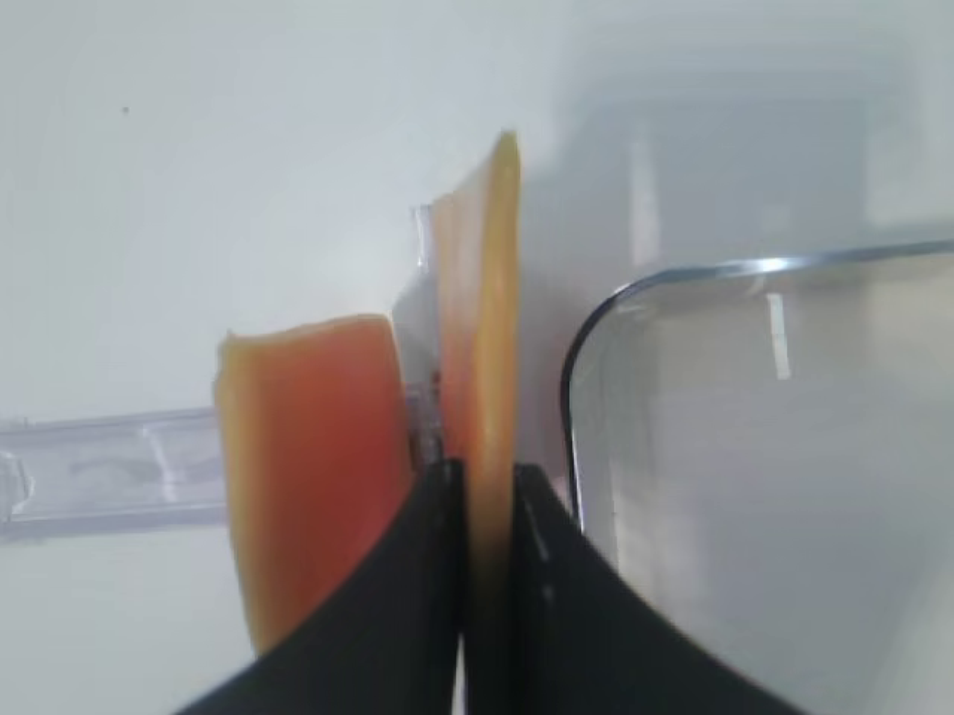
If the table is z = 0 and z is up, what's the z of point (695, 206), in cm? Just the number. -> 0.0
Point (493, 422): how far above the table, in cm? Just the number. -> 10.3
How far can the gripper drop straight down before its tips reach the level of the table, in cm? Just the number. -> 8.2
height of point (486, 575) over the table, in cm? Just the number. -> 10.8
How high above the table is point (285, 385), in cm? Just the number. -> 8.7
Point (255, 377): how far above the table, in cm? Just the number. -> 9.5
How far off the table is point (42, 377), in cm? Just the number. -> 0.0
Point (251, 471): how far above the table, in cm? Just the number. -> 9.9
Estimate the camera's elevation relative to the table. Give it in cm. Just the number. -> 19.6
